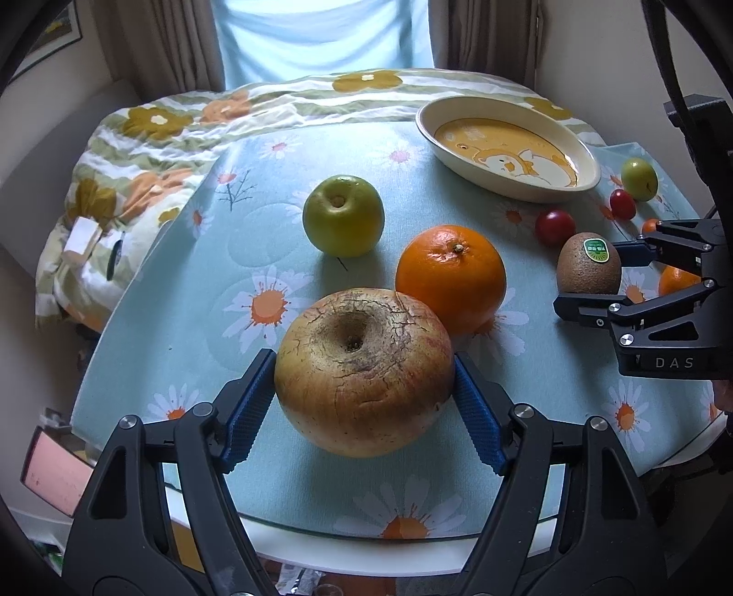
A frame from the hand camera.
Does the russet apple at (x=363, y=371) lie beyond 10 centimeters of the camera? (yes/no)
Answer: no
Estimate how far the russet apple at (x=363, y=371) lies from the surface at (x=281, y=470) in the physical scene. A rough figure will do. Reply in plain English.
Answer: My estimate is 9 centimeters.
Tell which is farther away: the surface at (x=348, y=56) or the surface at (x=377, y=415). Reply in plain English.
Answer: The surface at (x=348, y=56), it's more distant.
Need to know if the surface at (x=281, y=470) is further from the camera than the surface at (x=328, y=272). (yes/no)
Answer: no
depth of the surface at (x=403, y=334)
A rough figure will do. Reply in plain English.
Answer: 9 centimeters from the camera.
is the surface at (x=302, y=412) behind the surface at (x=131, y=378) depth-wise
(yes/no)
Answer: no
